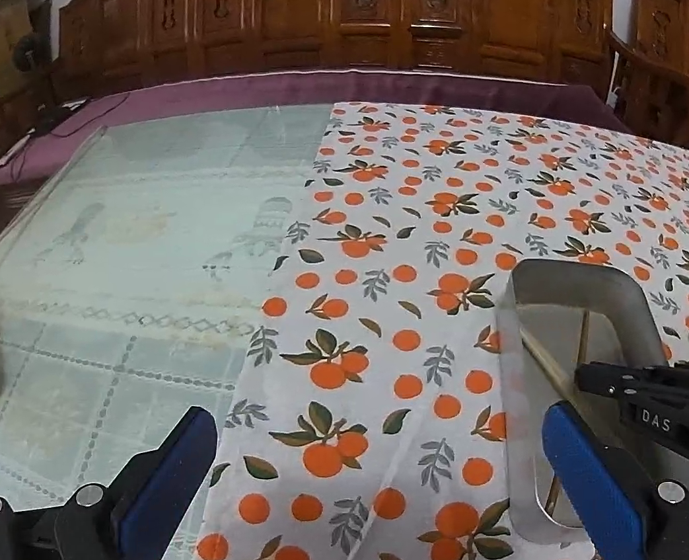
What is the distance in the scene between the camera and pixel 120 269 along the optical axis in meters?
0.41

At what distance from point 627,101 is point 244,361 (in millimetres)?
1199

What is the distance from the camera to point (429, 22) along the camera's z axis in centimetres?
107.4

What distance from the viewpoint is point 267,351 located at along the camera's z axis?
32.1 cm

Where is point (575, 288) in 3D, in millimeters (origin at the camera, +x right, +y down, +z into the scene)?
(200, 6, 312)

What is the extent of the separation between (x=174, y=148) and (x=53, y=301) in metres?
0.33

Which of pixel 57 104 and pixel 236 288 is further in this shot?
pixel 57 104

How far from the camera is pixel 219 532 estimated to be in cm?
22.1

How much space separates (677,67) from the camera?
935mm

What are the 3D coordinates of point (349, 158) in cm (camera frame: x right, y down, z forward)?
(0.5, -16.3, 52.8)

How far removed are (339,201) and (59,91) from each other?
1728mm

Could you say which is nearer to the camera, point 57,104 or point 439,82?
point 439,82

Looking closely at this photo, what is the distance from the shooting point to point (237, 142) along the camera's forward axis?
0.59 metres

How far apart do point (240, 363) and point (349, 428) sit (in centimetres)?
10.6

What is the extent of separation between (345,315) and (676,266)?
1.276 feet

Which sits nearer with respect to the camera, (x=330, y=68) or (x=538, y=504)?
(x=538, y=504)

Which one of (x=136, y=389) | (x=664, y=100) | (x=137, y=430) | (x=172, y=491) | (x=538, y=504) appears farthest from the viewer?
(x=664, y=100)

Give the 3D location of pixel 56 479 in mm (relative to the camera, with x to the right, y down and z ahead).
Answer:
(-244, 159, 244)

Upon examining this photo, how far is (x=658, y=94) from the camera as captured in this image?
0.72 m

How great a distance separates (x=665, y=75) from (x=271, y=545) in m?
1.16

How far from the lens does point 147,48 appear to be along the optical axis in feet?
4.01

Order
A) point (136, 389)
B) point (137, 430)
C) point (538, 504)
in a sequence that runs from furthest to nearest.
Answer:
1. point (136, 389)
2. point (137, 430)
3. point (538, 504)

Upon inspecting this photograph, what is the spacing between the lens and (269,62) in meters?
1.21
